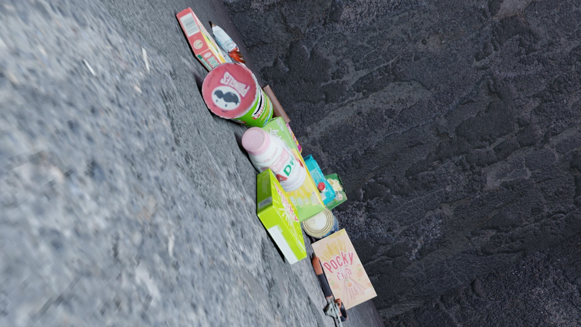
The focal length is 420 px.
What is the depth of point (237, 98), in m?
0.604
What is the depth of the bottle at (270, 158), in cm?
70.1
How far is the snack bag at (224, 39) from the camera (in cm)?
84.6
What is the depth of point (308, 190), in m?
0.849
